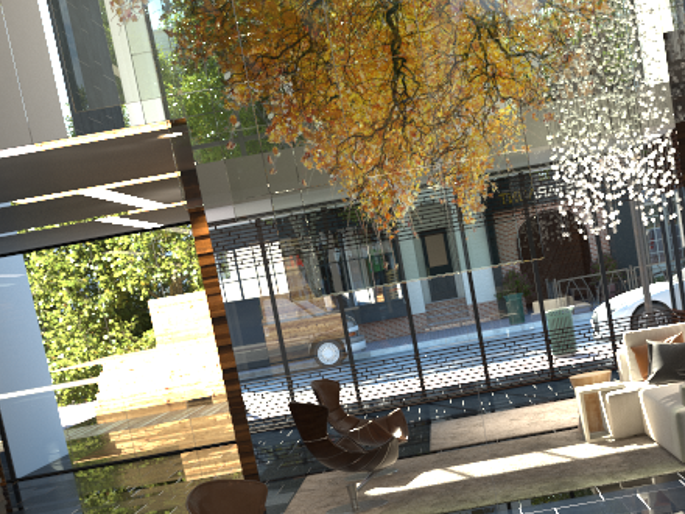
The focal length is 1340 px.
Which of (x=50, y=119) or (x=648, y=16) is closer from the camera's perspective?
(x=648, y=16)

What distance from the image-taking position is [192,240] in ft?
57.1

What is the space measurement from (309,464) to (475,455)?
1.02 metres

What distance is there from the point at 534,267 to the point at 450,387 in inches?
34.3

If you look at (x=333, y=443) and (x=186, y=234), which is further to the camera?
(x=186, y=234)

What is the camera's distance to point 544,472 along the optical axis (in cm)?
805

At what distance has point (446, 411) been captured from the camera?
8.10m

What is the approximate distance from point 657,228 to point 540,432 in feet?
4.57

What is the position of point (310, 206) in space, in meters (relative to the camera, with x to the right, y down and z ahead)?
(-0.16, -0.25, 7.24)

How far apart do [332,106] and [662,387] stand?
2.60m

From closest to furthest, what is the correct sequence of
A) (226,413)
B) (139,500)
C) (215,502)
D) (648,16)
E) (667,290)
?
(215,502), (648,16), (667,290), (139,500), (226,413)

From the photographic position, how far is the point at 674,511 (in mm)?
7987

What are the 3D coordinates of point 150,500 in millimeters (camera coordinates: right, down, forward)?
(-1878, 2361, 13095)

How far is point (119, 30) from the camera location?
24.0 ft

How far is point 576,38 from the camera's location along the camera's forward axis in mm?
7151

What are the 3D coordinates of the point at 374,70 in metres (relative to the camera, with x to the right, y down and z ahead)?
(0.18, -0.93, 7.22)

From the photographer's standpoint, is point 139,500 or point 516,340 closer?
point 516,340

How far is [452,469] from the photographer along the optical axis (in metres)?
8.08

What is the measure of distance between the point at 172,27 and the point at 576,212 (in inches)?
99.0

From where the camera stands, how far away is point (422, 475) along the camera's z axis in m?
8.10

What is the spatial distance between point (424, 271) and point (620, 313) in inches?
59.4

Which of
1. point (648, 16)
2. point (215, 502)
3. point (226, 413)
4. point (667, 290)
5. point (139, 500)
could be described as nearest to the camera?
point (215, 502)

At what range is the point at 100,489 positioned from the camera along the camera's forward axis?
48.5ft
